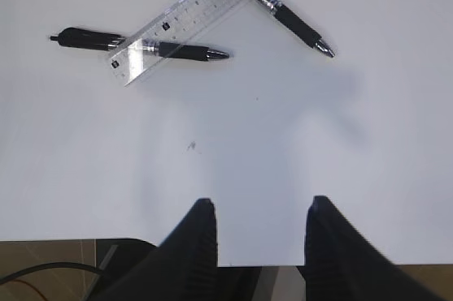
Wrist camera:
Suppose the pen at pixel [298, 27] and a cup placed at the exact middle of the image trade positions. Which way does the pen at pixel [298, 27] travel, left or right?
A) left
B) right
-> A
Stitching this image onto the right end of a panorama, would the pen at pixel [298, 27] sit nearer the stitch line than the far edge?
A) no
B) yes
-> A
